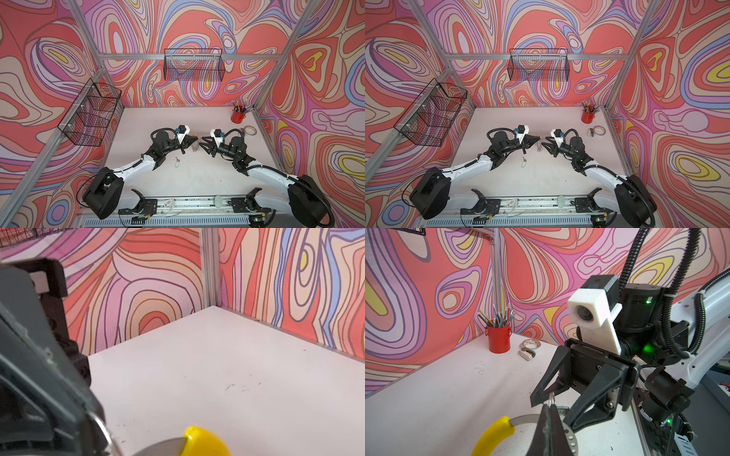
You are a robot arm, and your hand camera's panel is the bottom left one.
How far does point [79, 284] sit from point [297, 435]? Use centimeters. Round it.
54 cm

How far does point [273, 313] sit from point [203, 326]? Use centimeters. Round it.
16 cm

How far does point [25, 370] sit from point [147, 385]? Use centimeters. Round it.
49 cm

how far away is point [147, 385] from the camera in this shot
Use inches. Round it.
23 in

